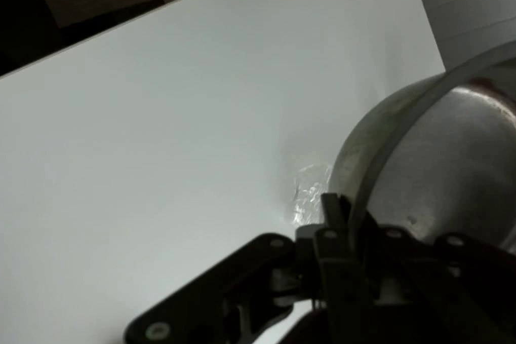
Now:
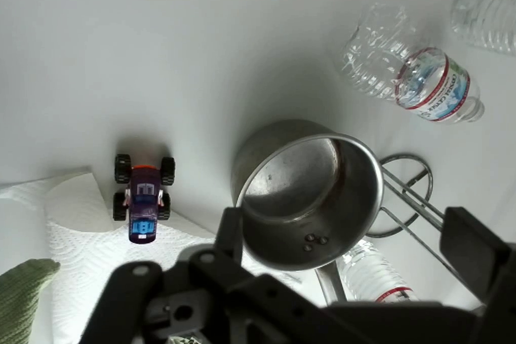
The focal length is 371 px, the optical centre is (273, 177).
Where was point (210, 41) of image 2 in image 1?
[178, 235]
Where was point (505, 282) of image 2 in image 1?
on the gripper
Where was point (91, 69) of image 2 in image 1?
[76, 292]
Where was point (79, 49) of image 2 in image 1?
[62, 278]
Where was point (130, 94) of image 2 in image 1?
[114, 302]
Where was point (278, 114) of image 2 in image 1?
hidden
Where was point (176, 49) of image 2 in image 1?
[149, 251]
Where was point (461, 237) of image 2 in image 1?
on the gripper
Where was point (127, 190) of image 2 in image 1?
out of view
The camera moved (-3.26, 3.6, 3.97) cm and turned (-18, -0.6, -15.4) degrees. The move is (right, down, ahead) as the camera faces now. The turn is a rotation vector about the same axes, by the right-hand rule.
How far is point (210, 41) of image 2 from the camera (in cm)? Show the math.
Match in image 1: (178, 235)
Lens distortion: small
Without the rotation = (178, 235) rotated by (18, 0.6, 15.4) degrees = (185, 92)
Disparity in y = 92 - 41 = 51 px
Pixels from centre = 92 - 177 = -85 px
Depth = (focal length · move down - pixels from centre · move ahead) / disparity = (371 · 3.6 - (-85) · 3.97) / 51 = (1335.6 - (-337.45)) / 51 = 1673.05 / 51 = 32.8 cm
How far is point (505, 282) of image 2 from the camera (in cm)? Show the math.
Match in image 1: it moves with the camera, so can't triangulate
Estimated depth ≈ 9.4 cm
